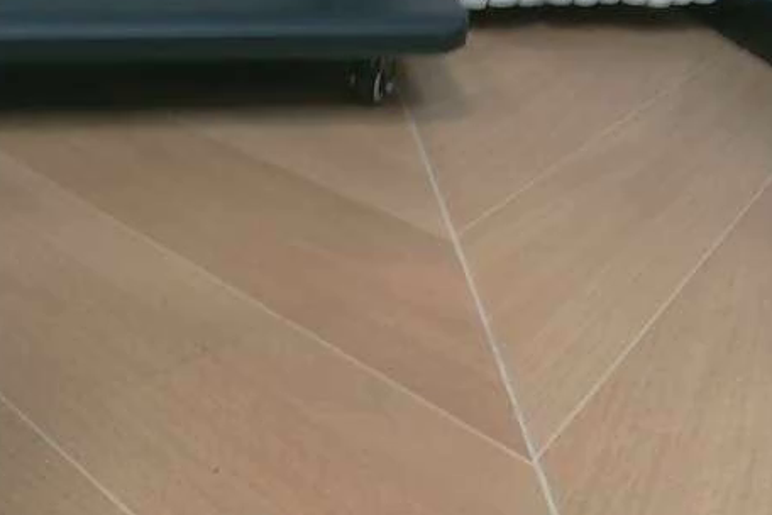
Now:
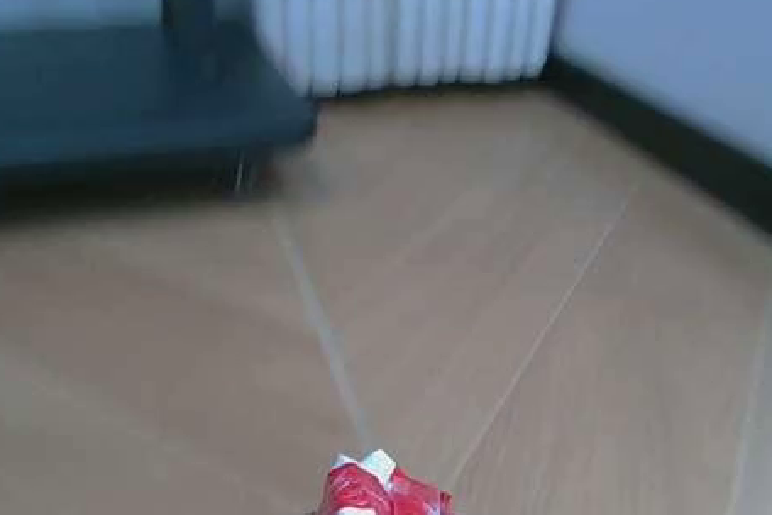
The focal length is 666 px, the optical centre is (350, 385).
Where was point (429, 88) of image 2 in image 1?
[585, 9]
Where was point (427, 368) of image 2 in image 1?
[563, 290]
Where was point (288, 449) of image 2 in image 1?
[412, 351]
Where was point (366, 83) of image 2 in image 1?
out of view
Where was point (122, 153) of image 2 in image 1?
[265, 42]
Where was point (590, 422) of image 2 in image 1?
[741, 365]
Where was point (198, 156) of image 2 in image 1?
[341, 53]
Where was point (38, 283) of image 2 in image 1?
[169, 168]
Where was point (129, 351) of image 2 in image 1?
[255, 240]
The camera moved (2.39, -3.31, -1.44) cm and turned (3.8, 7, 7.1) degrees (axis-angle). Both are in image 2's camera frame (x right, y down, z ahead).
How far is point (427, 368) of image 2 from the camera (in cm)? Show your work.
In image 1: (563, 290)
Lens distortion: small
Without the rotation = (563, 290) rotated by (-3.8, -7, -7.1) degrees = (465, 317)
Parallax in y = 317 - 368 = -51 px
Pixels from centre = 317 - 385 = -68 px
Depth = (focal length * move down - pixels from centre * move ahead) / parallax = (666 * (-3.31) - (-68) * (-1.44)) / (-51) = (-2204.46 - 97.92) / (-51) = -2302.38 / (-51) = 45.1 cm
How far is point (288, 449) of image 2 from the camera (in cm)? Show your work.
In image 1: (412, 351)
Lens distortion: small
Without the rotation = (412, 351) rotated by (-3.8, -7, -7.1) degrees = (329, 393)
Parallax in y = 393 - 449 = -56 px
Pixels from centre = 393 - 385 = 8 px
Depth = (focal length * move down - pixels from centre * move ahead) / parallax = (666 * (-3.31) - 8 * (-1.44)) / (-56) = (-2204.46 - (-11.52)) / (-56) = -2192.94 / (-56) = 39.2 cm
